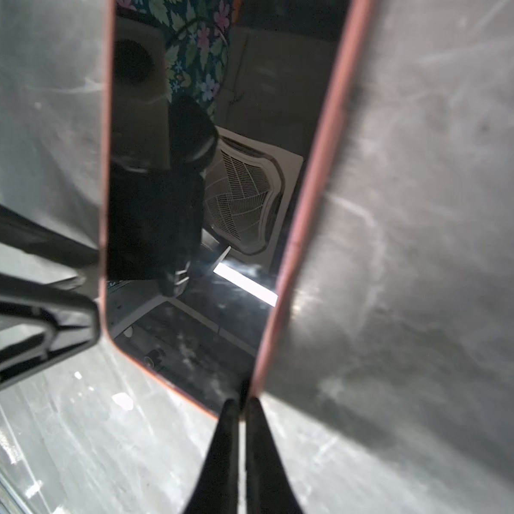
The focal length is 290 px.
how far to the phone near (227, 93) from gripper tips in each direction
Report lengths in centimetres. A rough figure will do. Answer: left 0 cm, up 9 cm and forward 3 cm
